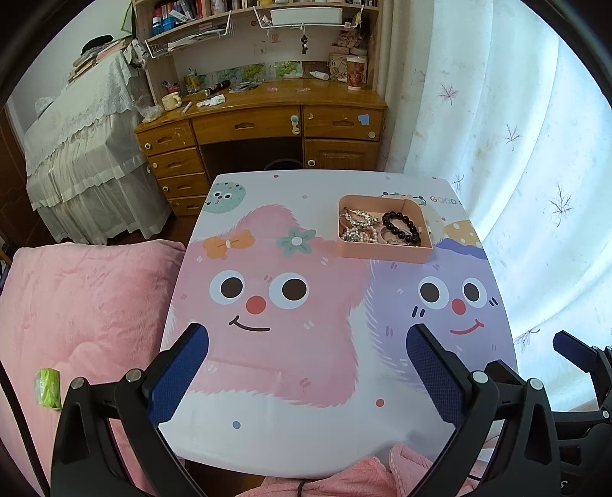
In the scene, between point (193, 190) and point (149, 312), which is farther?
point (193, 190)

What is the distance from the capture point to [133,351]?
46.7cm

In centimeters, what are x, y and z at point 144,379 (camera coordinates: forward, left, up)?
(6.4, 5.9, -4.4)

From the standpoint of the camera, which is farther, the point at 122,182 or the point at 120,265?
the point at 122,182

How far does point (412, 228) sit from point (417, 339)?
411 mm

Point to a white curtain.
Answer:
[516, 152]

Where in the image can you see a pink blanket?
(84, 306)

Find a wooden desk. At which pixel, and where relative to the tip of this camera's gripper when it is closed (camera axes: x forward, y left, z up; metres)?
(260, 118), offset (0.714, 0.184, 0.622)

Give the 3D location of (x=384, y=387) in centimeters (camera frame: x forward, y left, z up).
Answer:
(30.3, -12.1, -19.2)

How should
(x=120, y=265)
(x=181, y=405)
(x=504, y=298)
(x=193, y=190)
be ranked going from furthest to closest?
(x=193, y=190) > (x=120, y=265) > (x=504, y=298) > (x=181, y=405)

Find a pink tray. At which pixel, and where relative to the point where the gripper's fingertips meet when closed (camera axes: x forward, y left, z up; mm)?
[382,255], offset (286, -144, 43)

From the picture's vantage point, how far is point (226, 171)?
4.151 ft

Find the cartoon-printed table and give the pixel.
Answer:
(290, 375)

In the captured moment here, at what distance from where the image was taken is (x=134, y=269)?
1.904ft

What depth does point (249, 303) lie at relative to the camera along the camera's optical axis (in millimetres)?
389

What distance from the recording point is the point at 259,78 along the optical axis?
42.74 inches

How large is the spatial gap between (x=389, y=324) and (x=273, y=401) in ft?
0.724

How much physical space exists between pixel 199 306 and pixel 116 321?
373 mm

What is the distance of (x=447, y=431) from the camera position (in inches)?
9.67

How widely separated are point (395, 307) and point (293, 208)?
0.298 meters

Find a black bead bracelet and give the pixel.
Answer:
(401,226)

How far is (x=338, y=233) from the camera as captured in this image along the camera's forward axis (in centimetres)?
40.9

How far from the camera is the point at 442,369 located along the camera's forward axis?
0.075 m
